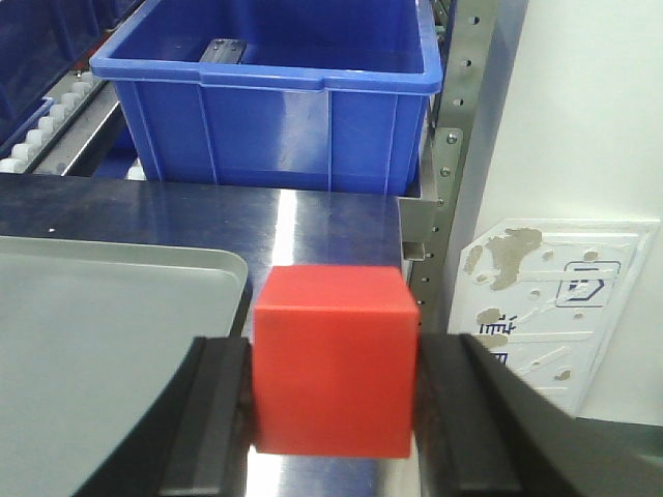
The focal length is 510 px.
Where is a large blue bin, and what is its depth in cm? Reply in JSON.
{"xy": [321, 108], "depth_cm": 52.0}
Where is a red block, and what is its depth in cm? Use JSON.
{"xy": [335, 326], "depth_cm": 10.2}
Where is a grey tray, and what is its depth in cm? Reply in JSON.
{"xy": [102, 318], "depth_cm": 39.7}
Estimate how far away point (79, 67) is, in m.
0.85
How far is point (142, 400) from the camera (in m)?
0.34
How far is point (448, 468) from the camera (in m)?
0.08
